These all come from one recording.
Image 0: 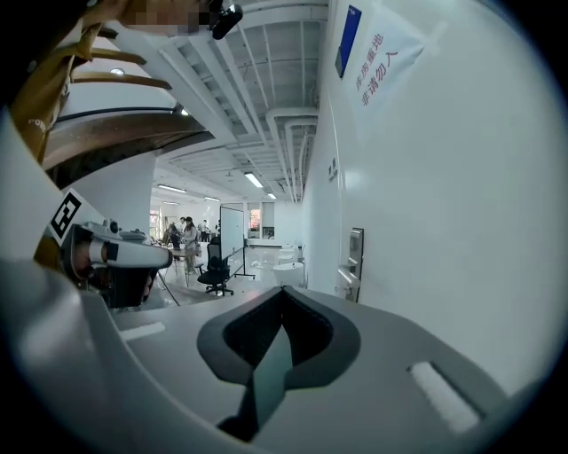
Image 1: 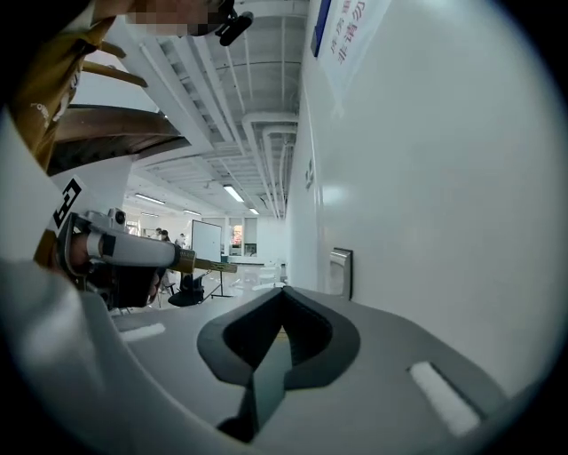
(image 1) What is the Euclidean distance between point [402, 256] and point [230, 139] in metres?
About 1.8 m

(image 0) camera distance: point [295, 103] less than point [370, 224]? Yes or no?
No

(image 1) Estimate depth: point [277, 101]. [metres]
About 1.1 m

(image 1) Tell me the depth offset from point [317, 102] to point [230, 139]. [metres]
About 1.0 m

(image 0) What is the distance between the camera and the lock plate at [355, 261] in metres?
About 0.4 m

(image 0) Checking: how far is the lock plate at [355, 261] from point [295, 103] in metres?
About 1.7 m

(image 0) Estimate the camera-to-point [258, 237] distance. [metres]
About 4.5 m

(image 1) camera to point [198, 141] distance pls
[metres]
About 1.4 m

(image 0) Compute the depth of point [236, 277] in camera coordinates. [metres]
About 3.1 m

